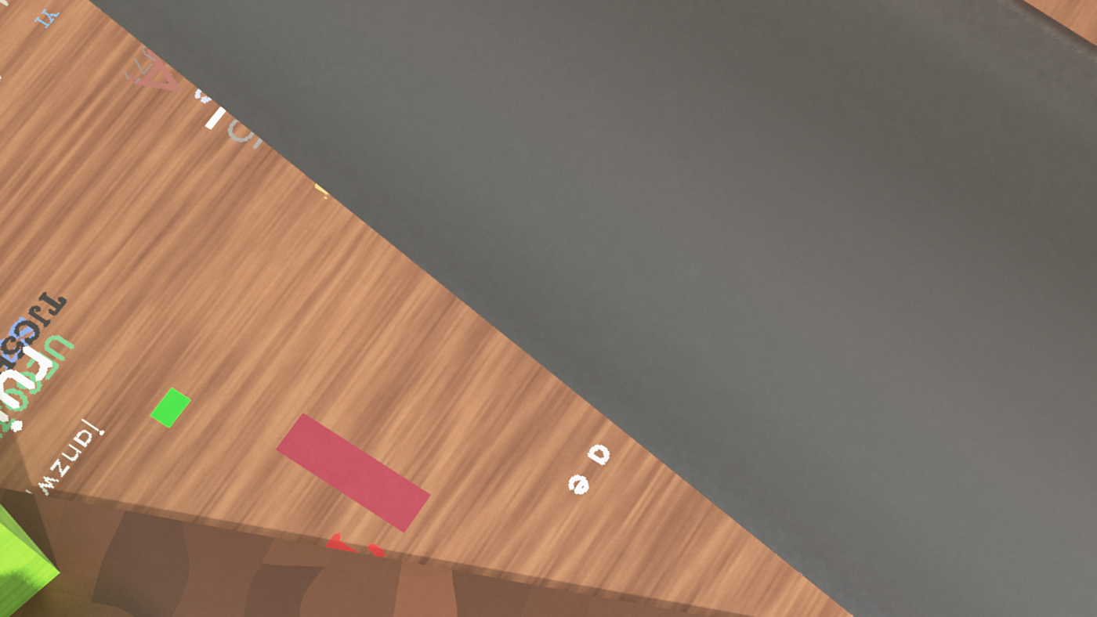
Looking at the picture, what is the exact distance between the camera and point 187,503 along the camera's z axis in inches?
20.22

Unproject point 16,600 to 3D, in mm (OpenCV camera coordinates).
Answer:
(-151, 83, 497)

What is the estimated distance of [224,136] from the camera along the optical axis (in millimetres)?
559

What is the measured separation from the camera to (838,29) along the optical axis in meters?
0.19

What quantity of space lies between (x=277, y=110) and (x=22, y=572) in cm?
30.0

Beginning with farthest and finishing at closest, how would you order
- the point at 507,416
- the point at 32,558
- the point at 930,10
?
the point at 507,416 > the point at 32,558 > the point at 930,10

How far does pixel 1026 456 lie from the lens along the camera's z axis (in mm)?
175

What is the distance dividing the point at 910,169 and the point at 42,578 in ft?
1.23

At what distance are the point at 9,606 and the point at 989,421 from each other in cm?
38.3

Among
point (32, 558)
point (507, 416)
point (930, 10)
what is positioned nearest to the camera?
point (930, 10)

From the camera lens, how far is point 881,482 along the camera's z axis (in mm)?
184

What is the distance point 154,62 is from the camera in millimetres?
570

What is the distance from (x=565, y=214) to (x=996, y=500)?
0.188 feet

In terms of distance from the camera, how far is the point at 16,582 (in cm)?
48.8

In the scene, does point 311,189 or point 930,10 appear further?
point 311,189

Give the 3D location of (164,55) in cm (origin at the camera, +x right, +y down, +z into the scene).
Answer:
(-5.3, -3.5, 24.1)

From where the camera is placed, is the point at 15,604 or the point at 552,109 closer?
the point at 552,109

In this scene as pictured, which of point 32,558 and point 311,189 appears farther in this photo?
point 311,189

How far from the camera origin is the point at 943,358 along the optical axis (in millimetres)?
179

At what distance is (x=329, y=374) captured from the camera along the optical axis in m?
0.53

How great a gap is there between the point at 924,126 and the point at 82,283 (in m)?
0.40

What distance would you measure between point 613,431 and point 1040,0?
204mm

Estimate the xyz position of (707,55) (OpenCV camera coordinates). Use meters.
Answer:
(0.017, -0.028, 0.191)
